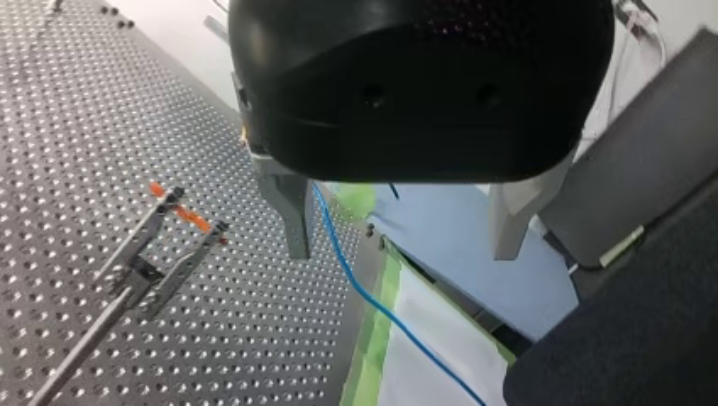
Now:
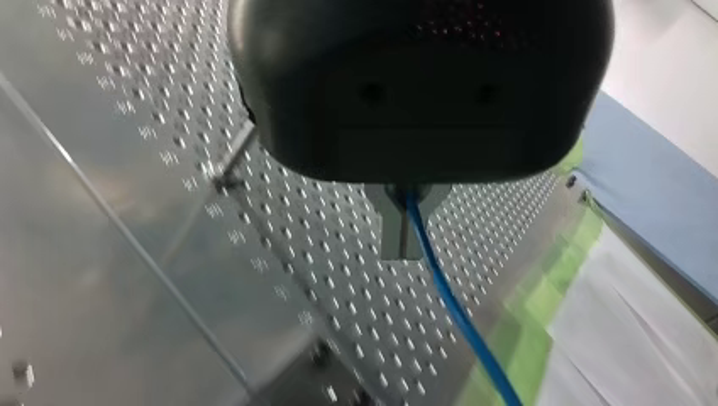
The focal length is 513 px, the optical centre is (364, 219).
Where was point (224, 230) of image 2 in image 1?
out of view
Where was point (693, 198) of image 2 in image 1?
[463, 214]
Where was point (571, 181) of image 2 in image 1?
[370, 230]
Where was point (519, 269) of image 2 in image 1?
[342, 363]
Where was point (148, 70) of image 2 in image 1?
out of view
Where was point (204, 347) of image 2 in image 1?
out of view
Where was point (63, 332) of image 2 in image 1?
out of view
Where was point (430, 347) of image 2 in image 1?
out of view
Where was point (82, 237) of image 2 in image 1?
out of view
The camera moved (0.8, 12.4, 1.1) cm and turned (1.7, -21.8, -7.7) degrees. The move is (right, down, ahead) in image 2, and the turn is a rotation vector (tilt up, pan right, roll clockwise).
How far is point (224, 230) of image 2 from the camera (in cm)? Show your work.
Match in image 1: out of view, so can't triangulate
Estimated depth ≈ 28.8 cm
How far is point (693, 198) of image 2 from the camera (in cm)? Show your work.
Match in image 1: (463, 214)
Lens distortion: small
Without the rotation = (463, 214) rotated by (-1.7, 21.8, 7.7) degrees = (692, 260)
Disparity in y = 260 - 198 = 62 px
Pixels from centre = 260 - 219 = 41 px
Depth = (focal length × move down - pixels from centre × move ahead) / disparity = (513 × 12.4 - 41 × 1.1) / 62 = (6361.2 - 45.1) / 62 = 6316.1 / 62 = 101.9 cm
